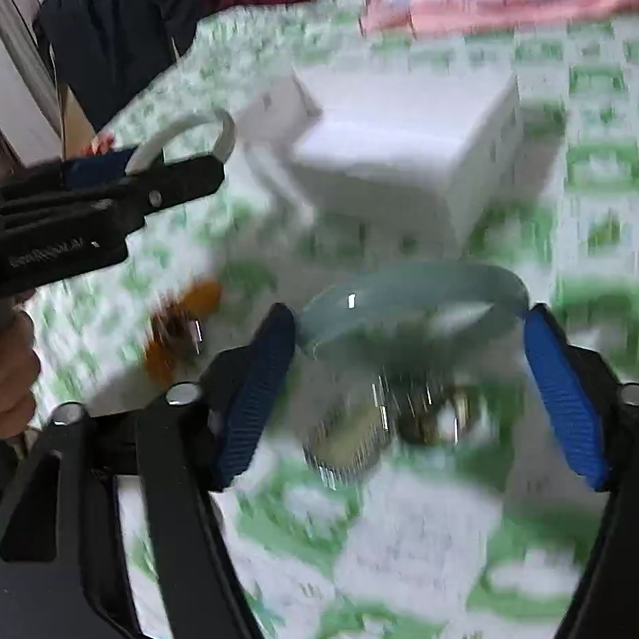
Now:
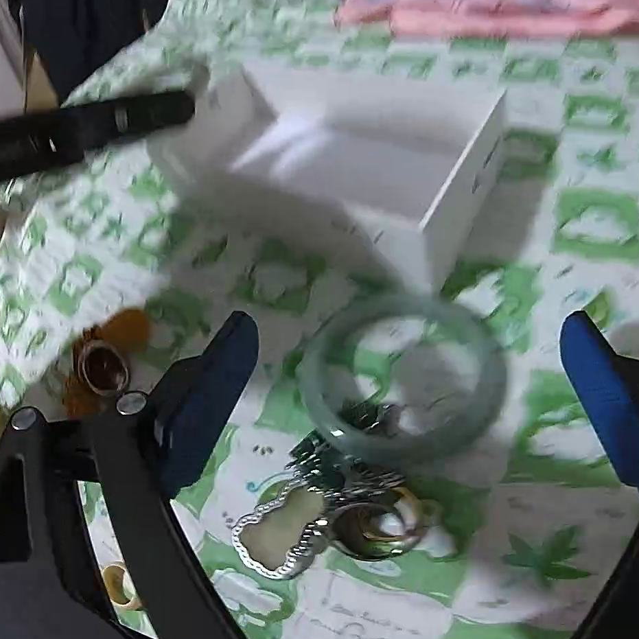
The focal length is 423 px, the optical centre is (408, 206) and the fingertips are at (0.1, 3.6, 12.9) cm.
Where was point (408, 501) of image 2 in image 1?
[459, 396]
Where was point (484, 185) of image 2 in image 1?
[502, 144]
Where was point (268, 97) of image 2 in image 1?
[313, 96]
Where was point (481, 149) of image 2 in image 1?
[496, 121]
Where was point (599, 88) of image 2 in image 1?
[600, 60]
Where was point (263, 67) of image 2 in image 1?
[304, 70]
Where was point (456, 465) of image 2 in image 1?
[496, 364]
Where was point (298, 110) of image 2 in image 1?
[338, 106]
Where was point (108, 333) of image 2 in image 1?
[183, 301]
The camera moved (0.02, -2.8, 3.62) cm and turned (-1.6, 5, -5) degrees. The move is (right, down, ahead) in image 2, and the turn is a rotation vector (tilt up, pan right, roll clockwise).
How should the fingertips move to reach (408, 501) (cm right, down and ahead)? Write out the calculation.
In image 1: (459, 396)
Lens distortion: too large to triangulate
Depth by eye ≈ 11.6 cm
Right of the camera ≈ 0.0 cm
Down from the camera ≈ 9.8 cm
Offset = (right, down, depth) − fingertips = (0.0, 9.8, 11.6) − (0.1, 3.6, 12.9) = (-0.1, 6.2, -1.3) cm
If I closed now, would that point be between the fingertips? no
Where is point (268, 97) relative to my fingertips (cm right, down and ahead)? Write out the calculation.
In image 1: (313, 96)
Lens distortion: small
With the camera's turn undone = (313, 96) rotated by (1.6, -5, 5) degrees = (283, 71)
Shift in y = 71 − 97 = -26 px
Pixels from centre = 71 − 206 = -135 px
Depth = (focal length × move down − pixels from centre × move ahead) ÷ shift = (423 × (-2.8) − (-135) × 3.62) ÷ (-26) = (-1184.4 − (-488.7)) ÷ (-26) = -695.7 ÷ (-26) = 26.8 cm
Right of the camera ≈ -9.5 cm
Down from the camera ≈ -7.4 cm
Offset = (right, down, depth) − fingertips = (-9.5, -7.4, 26.8) − (0.1, 3.6, 12.9) = (-9.6, -11.0, 13.9) cm
If I closed now, would that point be between the fingertips? no
